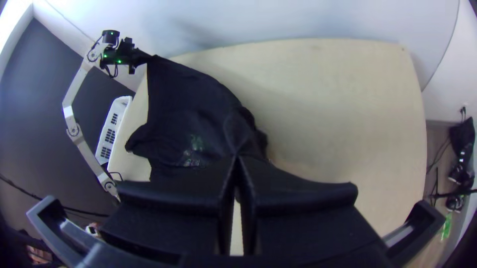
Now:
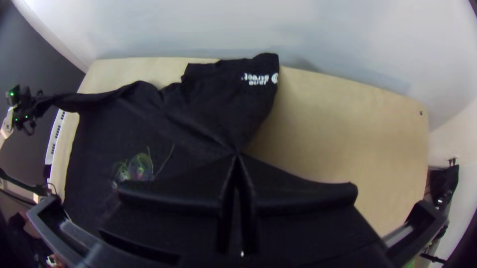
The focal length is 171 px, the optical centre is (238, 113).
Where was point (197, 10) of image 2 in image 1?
[271, 11]
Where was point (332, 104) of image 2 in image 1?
[354, 50]
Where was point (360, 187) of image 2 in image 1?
[379, 83]
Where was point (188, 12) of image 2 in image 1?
[265, 13]
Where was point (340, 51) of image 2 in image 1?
[351, 27]
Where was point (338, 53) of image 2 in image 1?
[350, 28]
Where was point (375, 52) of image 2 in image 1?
[370, 24]
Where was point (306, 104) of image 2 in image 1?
[342, 52]
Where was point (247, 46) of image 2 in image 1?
[301, 32]
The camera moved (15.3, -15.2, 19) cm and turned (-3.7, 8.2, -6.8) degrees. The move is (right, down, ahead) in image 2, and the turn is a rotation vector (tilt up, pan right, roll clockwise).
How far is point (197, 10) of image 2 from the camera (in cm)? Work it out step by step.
Same point in image 1: (271, 11)
Lens distortion: too large to triangulate
Depth ≈ 26.5 cm
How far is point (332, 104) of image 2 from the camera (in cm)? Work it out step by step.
Same point in image 1: (354, 50)
Lens distortion: too large to triangulate
Depth ≈ 21.4 cm
